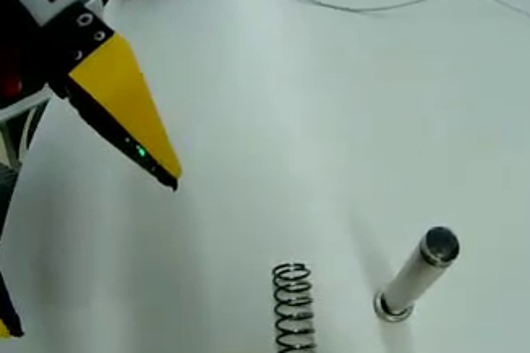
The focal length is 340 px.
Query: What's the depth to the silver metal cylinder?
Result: about 89 mm
